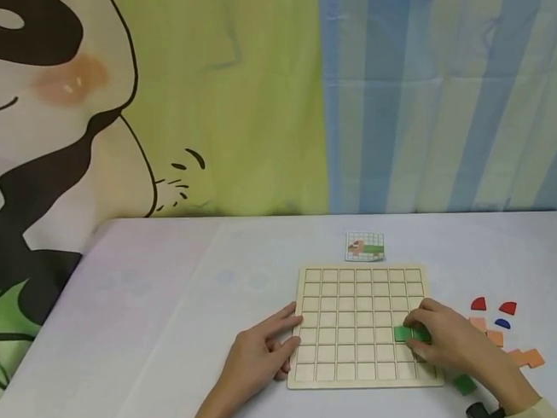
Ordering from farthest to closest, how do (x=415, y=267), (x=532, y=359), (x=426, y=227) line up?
1. (x=426, y=227)
2. (x=415, y=267)
3. (x=532, y=359)

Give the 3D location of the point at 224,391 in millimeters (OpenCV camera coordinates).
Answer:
(-61, 245, 526)

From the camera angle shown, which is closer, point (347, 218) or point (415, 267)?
point (415, 267)

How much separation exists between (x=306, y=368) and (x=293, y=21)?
0.535 meters

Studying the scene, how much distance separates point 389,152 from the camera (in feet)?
2.164

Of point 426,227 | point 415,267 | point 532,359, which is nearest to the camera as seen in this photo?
point 532,359

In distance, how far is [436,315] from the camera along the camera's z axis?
0.531m

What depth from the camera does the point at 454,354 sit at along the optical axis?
1.618ft

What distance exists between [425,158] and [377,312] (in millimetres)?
310

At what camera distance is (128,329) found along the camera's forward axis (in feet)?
2.235

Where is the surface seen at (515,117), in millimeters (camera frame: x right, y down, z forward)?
(400, -172, 607)

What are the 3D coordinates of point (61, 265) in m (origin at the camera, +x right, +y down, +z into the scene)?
(-0.337, 0.098, 0.747)

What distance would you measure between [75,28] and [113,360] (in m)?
0.509

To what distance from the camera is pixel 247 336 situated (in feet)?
1.910

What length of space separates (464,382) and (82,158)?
696mm

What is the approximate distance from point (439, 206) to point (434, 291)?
21.9 centimetres

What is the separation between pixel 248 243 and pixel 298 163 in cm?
19.2

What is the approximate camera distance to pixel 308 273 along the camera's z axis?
2.312 ft

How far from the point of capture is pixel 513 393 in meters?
0.437

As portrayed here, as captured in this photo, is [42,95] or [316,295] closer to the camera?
[42,95]

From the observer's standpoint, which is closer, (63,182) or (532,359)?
(532,359)

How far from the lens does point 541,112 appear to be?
1.964ft

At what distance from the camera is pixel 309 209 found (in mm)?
809
